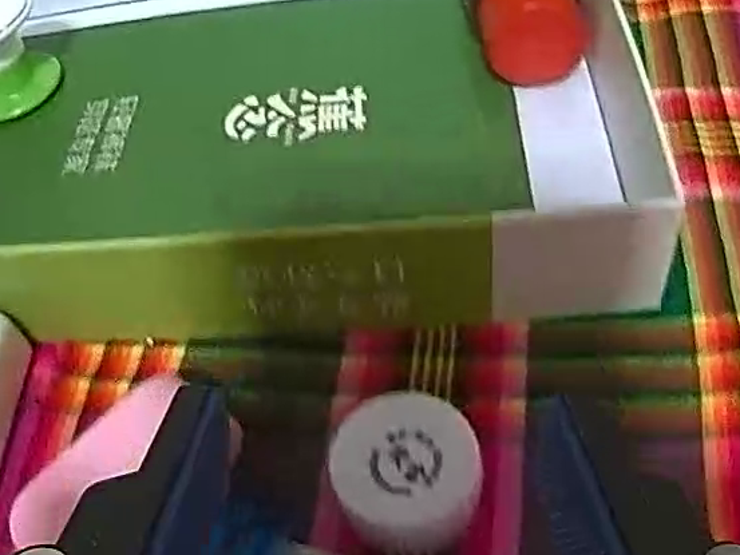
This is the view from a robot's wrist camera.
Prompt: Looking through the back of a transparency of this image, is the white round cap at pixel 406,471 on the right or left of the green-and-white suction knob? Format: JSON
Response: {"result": "left"}

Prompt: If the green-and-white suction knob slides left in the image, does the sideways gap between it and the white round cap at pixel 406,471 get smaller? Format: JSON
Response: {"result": "no"}

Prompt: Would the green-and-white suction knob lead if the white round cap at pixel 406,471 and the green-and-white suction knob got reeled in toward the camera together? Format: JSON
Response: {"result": "no"}

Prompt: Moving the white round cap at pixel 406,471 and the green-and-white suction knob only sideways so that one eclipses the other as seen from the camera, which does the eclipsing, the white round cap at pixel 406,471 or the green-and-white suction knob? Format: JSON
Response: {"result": "the white round cap"}

